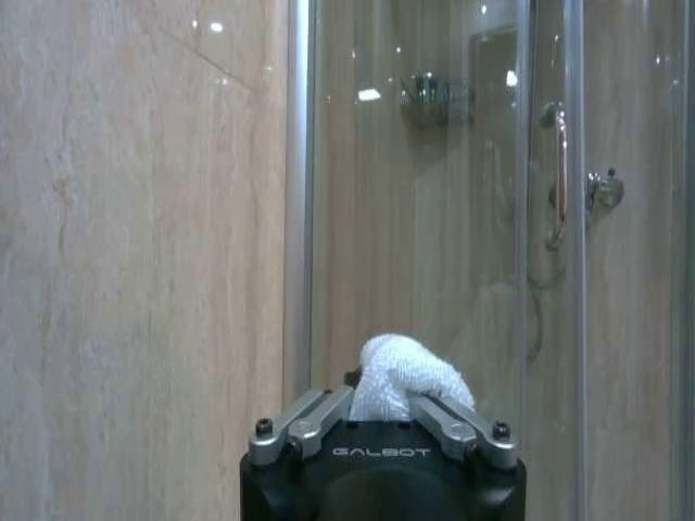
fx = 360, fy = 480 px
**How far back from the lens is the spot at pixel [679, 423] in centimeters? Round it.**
~106 centimetres

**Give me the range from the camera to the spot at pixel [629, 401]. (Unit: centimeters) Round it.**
~111 centimetres

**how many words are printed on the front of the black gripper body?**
there's just one word printed on it.

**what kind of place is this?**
a bathroom, by a glass shower

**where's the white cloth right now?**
held between the gripper's jaws

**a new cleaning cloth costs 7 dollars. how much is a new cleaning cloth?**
7 dollars

